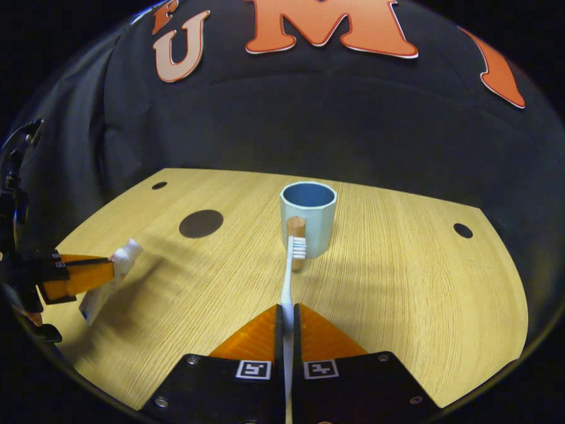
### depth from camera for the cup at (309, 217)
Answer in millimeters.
262 millimeters

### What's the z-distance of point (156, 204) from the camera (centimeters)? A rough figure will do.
48 centimeters

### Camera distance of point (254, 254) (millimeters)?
313 millimeters

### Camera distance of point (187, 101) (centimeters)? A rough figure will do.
48 centimeters

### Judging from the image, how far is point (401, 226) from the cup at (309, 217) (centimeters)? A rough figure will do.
22 centimeters

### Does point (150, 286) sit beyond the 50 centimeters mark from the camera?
No

